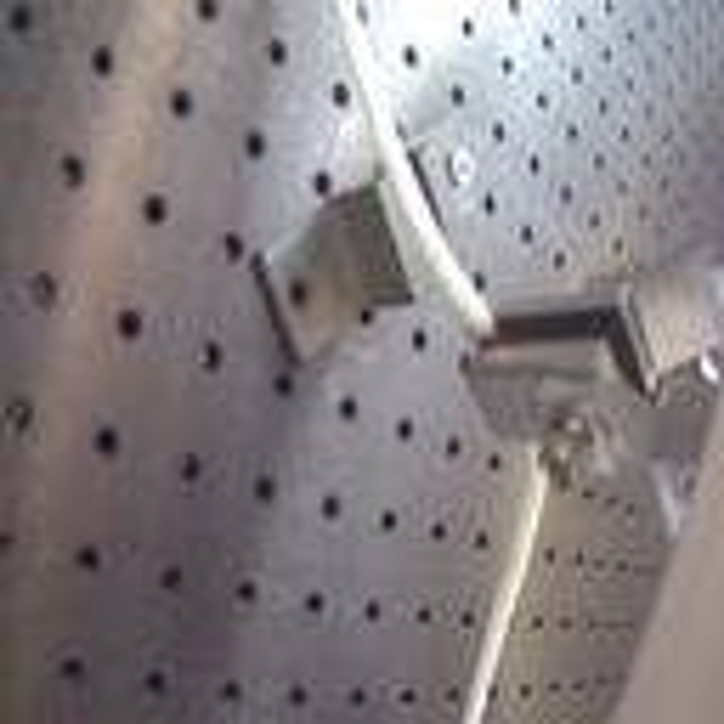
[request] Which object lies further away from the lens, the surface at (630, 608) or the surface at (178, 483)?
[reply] The farther one is the surface at (630, 608).
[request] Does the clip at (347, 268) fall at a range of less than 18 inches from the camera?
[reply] Yep.
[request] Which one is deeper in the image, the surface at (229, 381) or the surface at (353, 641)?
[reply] The farther one is the surface at (353, 641).
